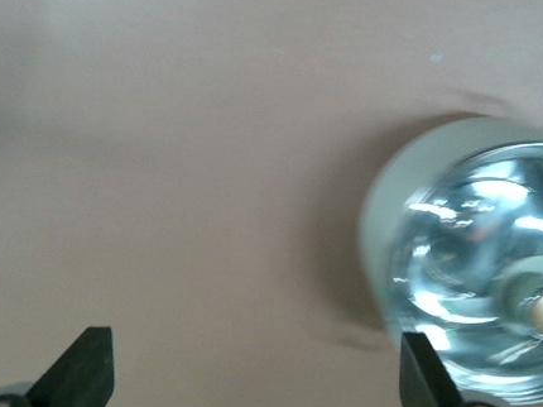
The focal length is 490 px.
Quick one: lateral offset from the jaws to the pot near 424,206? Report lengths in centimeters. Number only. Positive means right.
12.2
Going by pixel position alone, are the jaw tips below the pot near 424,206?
yes
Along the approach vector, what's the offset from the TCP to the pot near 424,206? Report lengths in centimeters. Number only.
24.0
